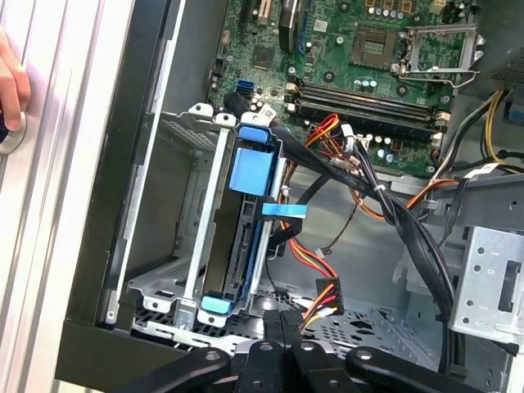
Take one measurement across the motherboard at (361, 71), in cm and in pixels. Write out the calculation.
Physical size ≈ 24.4 cm
Opposite edges: (221, 37), (453, 93)
Size in pixels = sqrt((453 - 221)^2 + (93 - 37)^2) = 239 px
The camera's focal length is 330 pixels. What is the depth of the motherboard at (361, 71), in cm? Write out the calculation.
Depth = focal length * physical size / size in pixels = 330 * 24.4 / 239 = 33.7 cm
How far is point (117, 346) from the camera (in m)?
0.184
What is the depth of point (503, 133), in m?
0.329
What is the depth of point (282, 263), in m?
0.352
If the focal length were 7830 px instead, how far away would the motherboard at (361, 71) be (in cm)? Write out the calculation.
Depth = focal length * physical size / size in pixels = 7830 * 24.4 / 239 = 799.4 cm
